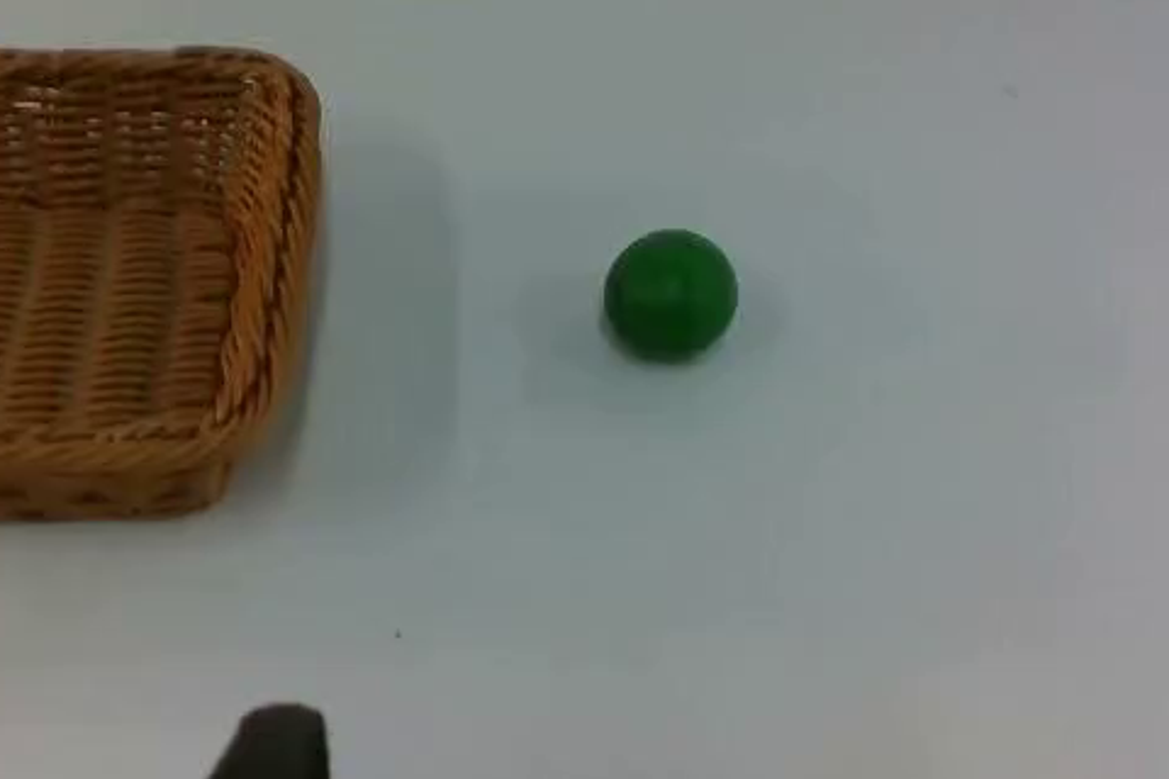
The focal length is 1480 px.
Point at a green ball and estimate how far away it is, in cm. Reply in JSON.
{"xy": [673, 290], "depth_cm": 47.7}
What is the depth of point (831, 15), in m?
0.626
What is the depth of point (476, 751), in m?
0.417
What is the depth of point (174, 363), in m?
0.494
